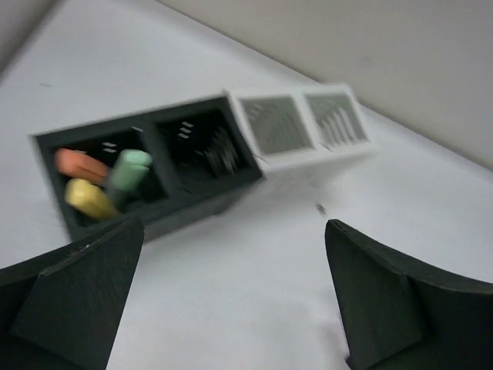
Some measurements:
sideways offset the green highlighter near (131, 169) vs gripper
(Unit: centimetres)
left by 9.6 cm
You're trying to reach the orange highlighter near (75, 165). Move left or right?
left
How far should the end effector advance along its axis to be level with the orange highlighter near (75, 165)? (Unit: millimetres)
95 mm
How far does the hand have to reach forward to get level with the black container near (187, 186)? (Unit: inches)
4.0 in
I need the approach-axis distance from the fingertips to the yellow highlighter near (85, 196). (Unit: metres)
0.069 m
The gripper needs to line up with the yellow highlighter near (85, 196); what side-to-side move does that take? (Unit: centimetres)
left by 12.4 cm
